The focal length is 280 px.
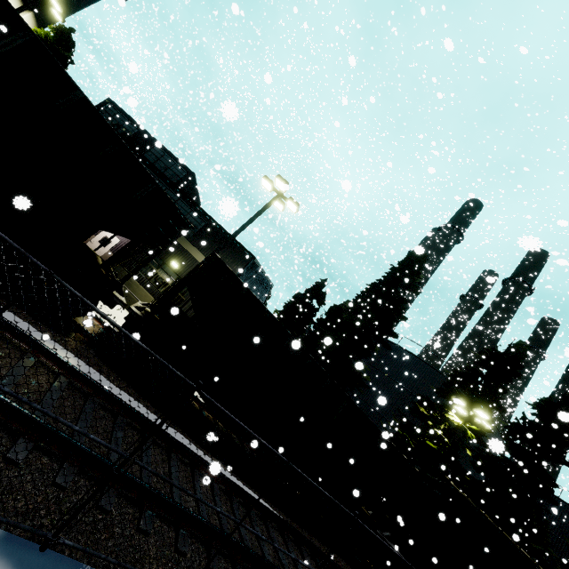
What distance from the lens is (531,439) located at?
1956 cm

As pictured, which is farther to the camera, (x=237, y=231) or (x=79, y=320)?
(x=237, y=231)

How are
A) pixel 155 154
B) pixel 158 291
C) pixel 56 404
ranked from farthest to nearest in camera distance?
1. pixel 155 154
2. pixel 158 291
3. pixel 56 404

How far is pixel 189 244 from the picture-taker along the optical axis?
18438 millimetres

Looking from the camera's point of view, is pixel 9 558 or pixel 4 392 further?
pixel 9 558

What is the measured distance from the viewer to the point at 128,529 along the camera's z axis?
13.1 feet

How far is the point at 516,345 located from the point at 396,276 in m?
9.25

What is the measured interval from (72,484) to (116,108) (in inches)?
1176

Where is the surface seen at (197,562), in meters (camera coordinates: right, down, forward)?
(-1.38, 4.43, 4.53)

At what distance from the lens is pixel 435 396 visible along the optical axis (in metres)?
24.0

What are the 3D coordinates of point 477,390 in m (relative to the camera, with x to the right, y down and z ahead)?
(12.41, 6.82, 18.27)

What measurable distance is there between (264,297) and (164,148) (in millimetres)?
17422

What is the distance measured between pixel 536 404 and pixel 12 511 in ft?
92.8

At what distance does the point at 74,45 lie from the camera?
60.1 feet

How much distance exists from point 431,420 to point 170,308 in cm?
1759

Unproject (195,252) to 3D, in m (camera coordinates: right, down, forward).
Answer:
(-5.75, -2.03, 18.30)

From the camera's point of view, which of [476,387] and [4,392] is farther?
[476,387]

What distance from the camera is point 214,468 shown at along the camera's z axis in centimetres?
288

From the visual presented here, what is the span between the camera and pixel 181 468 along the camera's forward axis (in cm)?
650

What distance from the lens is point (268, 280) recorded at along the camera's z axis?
2738 centimetres

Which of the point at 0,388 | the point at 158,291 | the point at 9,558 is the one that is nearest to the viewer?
the point at 0,388

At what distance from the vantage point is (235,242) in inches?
737

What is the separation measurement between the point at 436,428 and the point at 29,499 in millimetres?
20047
